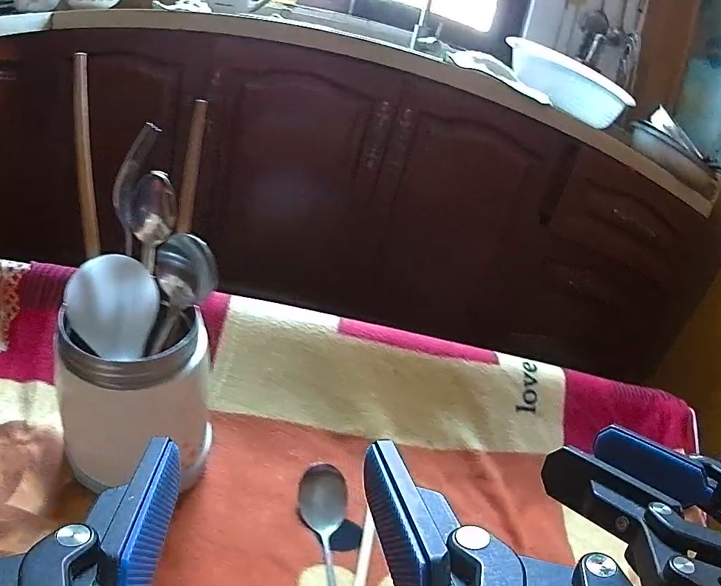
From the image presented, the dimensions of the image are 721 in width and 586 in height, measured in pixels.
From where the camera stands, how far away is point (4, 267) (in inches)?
13.07

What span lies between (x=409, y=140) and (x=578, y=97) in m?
0.455

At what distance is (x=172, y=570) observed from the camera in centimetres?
22.4

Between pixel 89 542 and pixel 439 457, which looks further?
pixel 439 457

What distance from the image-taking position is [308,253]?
3.581ft

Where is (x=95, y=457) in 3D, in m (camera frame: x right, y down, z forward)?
(-0.154, 0.096, 0.222)

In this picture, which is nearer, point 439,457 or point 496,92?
point 439,457

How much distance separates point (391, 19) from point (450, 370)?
132.1cm

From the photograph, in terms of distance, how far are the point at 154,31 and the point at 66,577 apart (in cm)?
102.3

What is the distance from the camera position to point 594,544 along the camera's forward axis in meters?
0.336

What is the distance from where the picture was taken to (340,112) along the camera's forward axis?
911mm

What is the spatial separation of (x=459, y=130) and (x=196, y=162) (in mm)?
798

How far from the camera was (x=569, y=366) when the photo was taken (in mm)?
1242

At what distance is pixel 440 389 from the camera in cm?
39.4

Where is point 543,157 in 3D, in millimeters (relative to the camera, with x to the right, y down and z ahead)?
(424, -309, 951)

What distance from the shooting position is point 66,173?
92.6 cm

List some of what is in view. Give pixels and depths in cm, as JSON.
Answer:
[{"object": "white round holder", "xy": [136, 414], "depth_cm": 21.1}, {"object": "metal spoon", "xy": [324, 510], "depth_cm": 29.4}]

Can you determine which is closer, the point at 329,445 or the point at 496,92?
the point at 329,445
